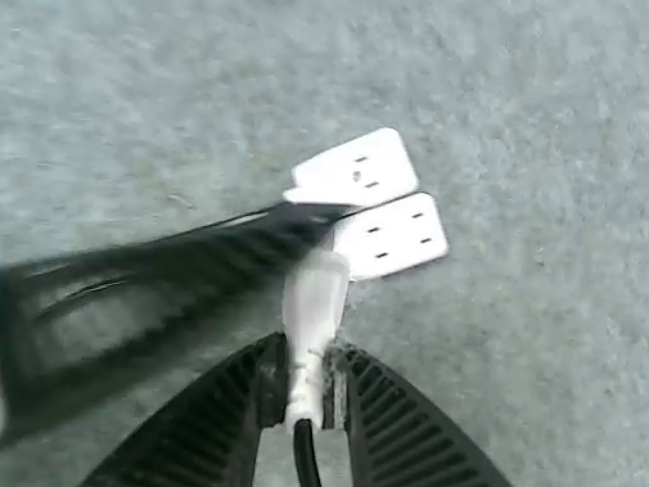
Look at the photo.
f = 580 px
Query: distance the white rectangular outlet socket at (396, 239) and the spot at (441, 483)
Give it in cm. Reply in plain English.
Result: About 17.8 cm, straight-line.
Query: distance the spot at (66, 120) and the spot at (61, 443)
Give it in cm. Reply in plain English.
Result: About 13.7 cm, straight-line.
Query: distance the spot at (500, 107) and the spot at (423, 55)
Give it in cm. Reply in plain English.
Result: About 4.7 cm, straight-line.
